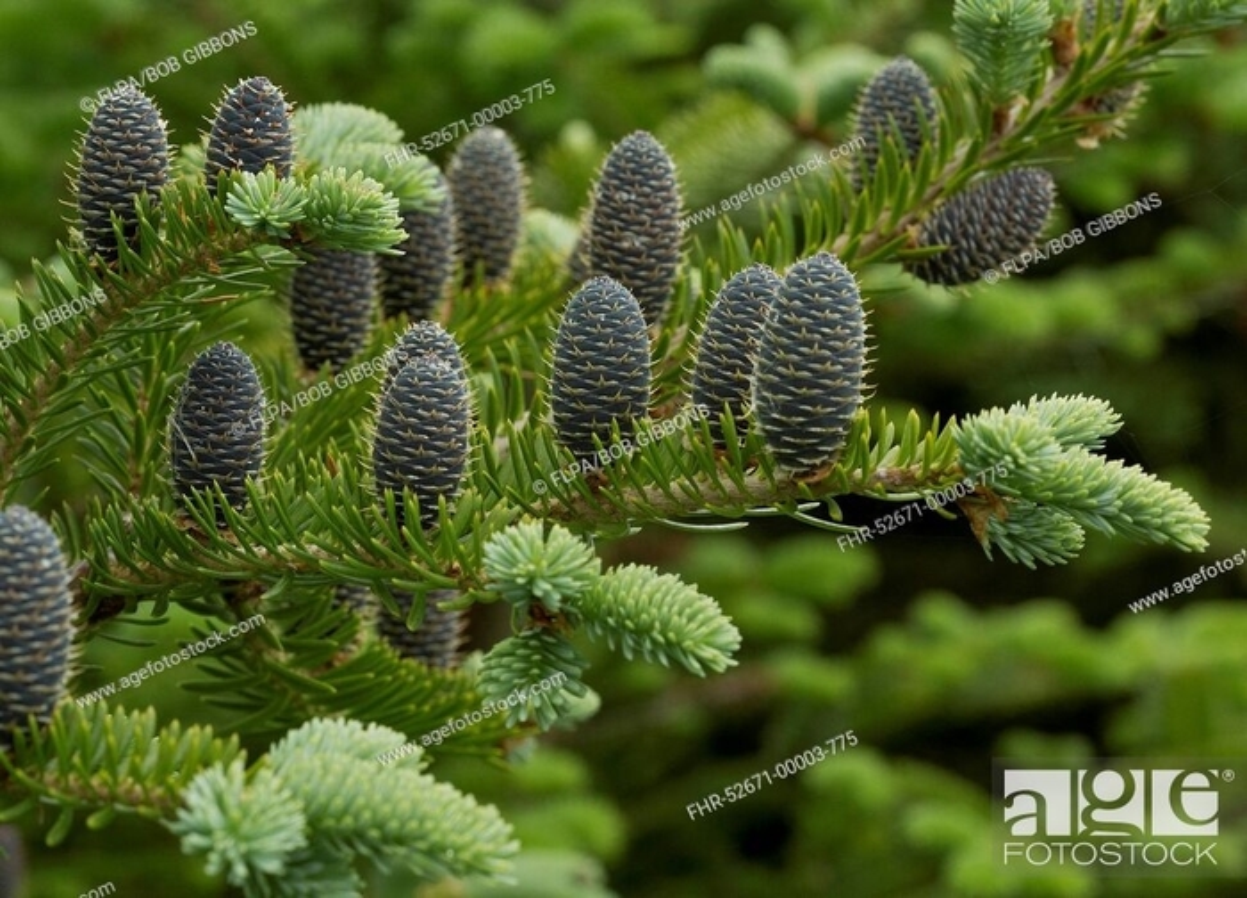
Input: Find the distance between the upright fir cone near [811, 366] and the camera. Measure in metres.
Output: 0.614 metres
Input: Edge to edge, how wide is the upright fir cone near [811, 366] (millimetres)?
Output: 30 millimetres
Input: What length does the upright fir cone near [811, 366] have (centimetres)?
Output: 6.1 centimetres
